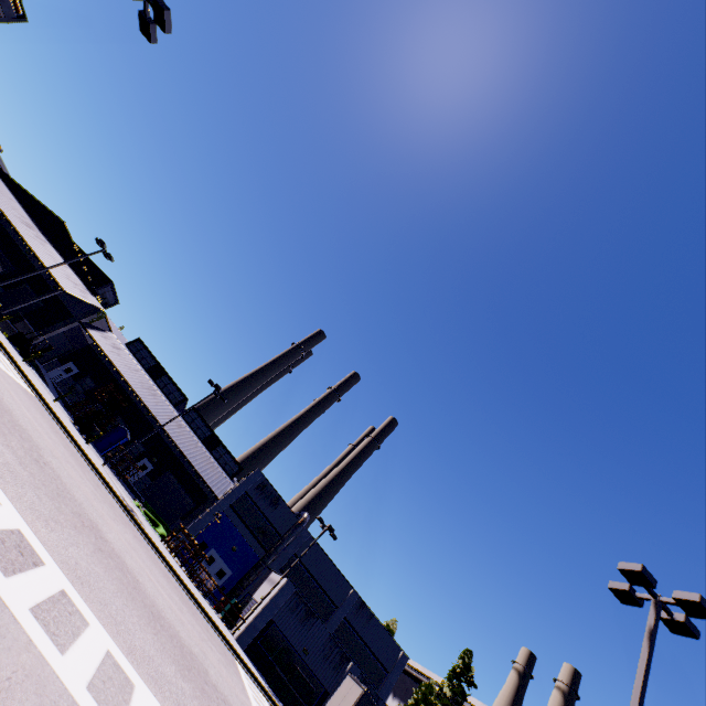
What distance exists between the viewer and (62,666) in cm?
489

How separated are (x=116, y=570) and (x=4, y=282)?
29461mm

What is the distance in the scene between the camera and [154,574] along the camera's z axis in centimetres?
1648

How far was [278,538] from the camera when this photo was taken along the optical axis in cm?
3609

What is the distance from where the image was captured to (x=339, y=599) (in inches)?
1419

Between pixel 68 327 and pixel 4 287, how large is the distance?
7024mm

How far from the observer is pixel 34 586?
5746mm

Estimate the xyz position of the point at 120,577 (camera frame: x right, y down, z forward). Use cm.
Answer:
(-709, 685, 1077)

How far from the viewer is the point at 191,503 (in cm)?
4059

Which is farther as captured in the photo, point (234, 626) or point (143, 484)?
point (143, 484)

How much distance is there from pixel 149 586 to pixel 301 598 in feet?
59.3

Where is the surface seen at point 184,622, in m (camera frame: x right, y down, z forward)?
(-7.08, 11.35, 14.86)

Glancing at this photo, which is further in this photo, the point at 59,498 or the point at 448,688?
the point at 448,688

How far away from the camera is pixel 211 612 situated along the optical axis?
23375 millimetres

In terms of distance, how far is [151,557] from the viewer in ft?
62.6

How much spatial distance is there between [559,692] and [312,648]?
4545cm

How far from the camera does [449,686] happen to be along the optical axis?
32.3m

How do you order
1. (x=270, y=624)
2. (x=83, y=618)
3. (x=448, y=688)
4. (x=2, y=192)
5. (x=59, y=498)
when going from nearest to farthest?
1. (x=83, y=618)
2. (x=59, y=498)
3. (x=270, y=624)
4. (x=448, y=688)
5. (x=2, y=192)

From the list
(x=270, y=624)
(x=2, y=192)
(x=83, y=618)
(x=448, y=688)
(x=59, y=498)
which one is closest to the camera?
(x=83, y=618)

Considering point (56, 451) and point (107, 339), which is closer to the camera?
point (56, 451)

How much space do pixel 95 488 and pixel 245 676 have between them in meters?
13.4

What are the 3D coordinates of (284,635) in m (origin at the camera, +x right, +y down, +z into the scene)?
(-5.17, 21.20, 26.45)

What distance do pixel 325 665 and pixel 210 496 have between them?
71.6 ft
